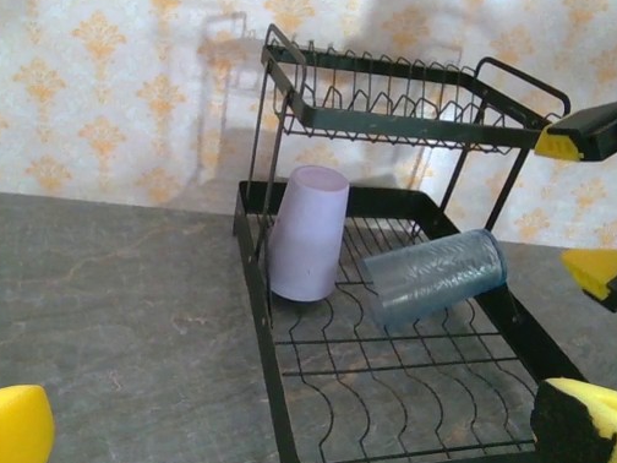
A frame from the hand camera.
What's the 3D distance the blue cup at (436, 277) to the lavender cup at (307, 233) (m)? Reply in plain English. Between the blue cup at (436, 277) and the lavender cup at (307, 233), the distance is 0.143m.
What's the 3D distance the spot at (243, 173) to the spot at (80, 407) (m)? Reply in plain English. Between the spot at (243, 173) and the spot at (80, 407), the distance is 0.364m.
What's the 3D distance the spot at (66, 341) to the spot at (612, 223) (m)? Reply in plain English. Between the spot at (66, 341) and the spot at (612, 223), the distance is 0.800m.
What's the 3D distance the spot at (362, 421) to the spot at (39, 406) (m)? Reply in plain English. Between the spot at (362, 421) and the spot at (39, 406), the distance is 0.370m.
